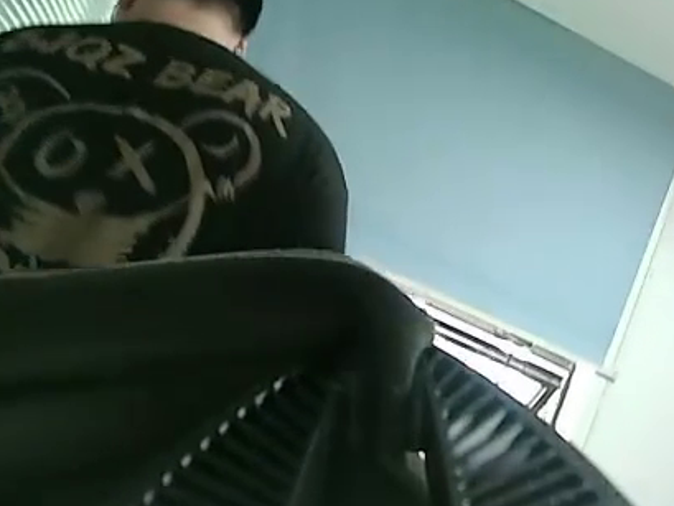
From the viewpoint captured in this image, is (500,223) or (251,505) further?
(500,223)

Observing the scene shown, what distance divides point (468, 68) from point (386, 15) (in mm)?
309

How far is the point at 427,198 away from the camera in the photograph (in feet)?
7.627

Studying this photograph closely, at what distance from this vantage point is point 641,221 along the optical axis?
92.44 inches

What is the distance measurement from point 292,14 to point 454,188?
0.739 meters

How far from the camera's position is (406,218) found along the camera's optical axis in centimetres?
232.1

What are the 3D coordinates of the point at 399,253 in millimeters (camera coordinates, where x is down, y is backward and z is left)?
(0, -2318, -195)

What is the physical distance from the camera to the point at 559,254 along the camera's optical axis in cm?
233.2

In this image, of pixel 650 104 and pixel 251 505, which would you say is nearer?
pixel 251 505

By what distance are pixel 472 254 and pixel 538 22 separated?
794 mm

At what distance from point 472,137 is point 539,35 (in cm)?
41.2

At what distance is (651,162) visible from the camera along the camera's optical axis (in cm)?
235.6

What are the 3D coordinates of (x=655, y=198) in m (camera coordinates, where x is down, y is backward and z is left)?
(-0.180, -2.352, -1.047)

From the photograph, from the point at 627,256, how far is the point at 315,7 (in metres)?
1.277

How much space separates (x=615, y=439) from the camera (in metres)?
2.361

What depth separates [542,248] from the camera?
233.1 centimetres

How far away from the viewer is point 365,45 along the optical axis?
2.340 m

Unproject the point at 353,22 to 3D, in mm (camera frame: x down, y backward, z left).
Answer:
(-726, -2342, -52)

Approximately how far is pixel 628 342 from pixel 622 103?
0.792 meters

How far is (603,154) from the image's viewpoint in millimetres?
2349
